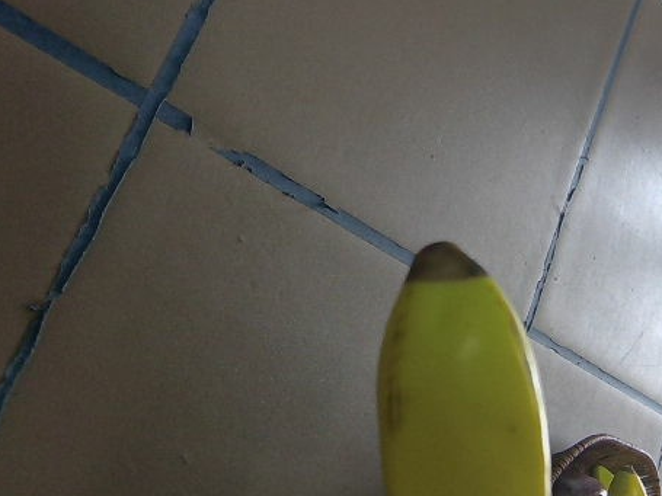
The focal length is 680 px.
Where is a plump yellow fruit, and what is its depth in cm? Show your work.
Pixel: (460, 405)
Edges: (378, 401), (540, 398)
Size in pixels = sqrt((540 - 378)**2 + (401 - 398)**2) = 162 px
Actual size ~ 4.7 cm
Depth = focal length * actual size / size in pixels = 680 * 4.7 / 162 = 19.7 cm
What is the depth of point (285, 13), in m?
0.392
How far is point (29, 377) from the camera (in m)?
0.312
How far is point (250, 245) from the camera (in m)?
0.392
